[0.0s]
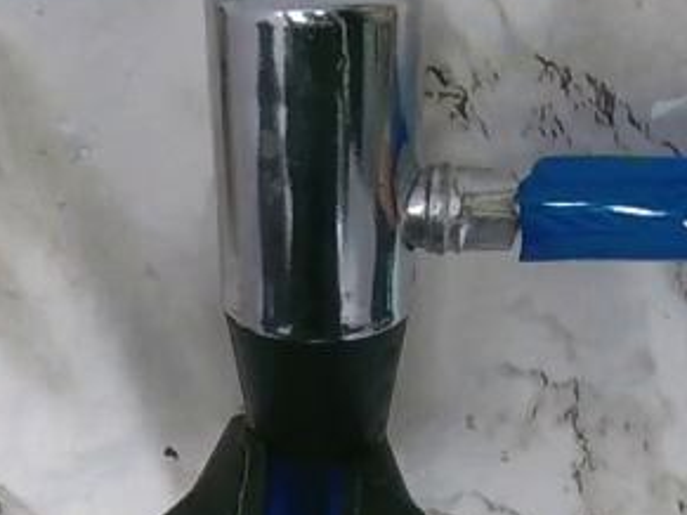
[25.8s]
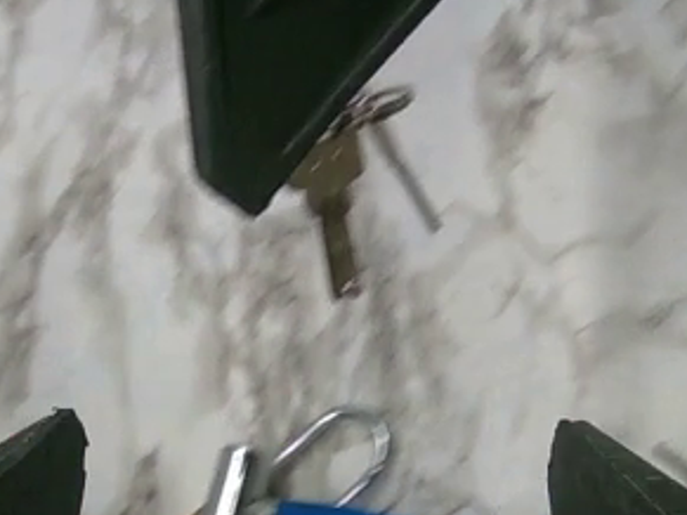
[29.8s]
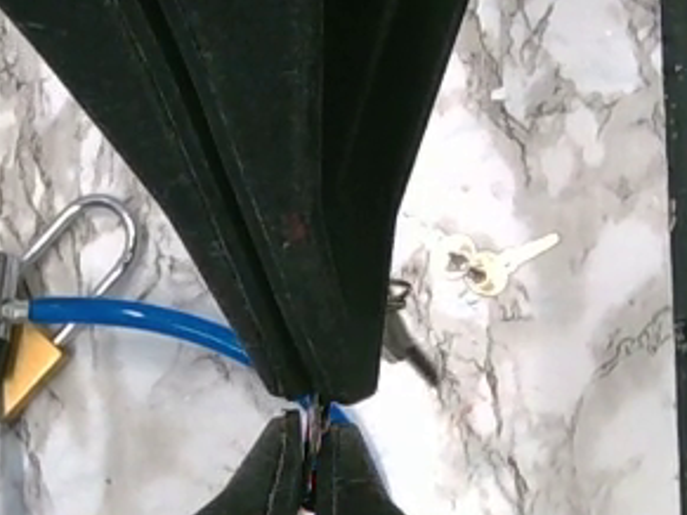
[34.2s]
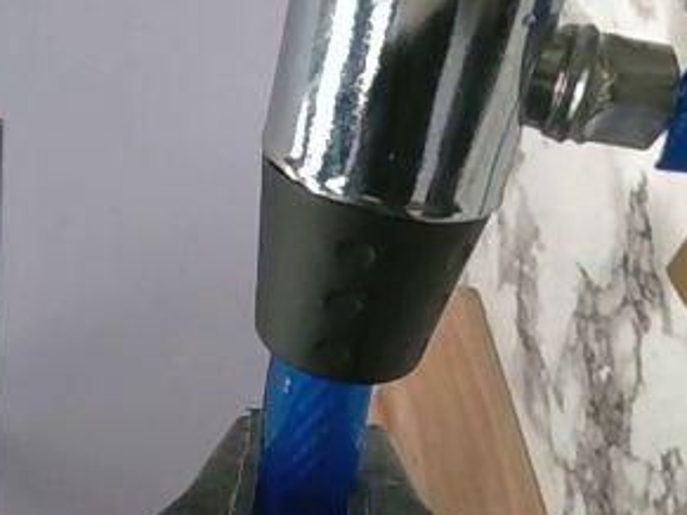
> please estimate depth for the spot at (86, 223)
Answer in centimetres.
66.8 cm
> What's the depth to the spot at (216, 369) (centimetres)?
69.7 cm
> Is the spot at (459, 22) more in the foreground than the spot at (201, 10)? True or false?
true
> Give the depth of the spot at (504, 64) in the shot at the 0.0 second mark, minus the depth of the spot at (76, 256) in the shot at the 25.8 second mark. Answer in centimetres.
-45.0 cm
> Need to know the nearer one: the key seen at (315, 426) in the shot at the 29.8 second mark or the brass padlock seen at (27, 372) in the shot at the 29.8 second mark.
the key
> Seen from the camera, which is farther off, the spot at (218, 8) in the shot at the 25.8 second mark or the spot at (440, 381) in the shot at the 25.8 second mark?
the spot at (440, 381) in the shot at the 25.8 second mark
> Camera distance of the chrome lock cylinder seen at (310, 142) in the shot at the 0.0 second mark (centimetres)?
10.7 cm
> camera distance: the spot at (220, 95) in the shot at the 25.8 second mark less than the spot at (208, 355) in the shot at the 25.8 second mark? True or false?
true
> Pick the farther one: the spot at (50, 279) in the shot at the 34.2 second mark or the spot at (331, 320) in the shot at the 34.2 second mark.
the spot at (50, 279) in the shot at the 34.2 second mark
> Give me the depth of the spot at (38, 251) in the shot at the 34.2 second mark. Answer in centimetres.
65.3 cm
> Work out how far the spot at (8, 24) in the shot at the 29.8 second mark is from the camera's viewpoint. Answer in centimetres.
48.0 cm
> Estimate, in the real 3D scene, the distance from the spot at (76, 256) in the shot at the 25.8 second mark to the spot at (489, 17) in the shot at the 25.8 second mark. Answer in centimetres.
28.3 cm
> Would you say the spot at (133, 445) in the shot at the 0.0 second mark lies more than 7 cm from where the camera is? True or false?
true
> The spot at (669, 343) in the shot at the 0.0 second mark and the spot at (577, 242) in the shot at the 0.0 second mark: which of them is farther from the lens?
the spot at (669, 343) in the shot at the 0.0 second mark
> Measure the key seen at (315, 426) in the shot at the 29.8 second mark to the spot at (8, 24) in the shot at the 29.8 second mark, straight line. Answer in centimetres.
40.7 cm
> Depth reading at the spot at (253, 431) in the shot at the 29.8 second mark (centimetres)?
42.1 cm
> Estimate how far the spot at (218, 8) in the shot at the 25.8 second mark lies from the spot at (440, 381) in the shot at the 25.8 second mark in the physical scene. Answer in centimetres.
30.3 cm
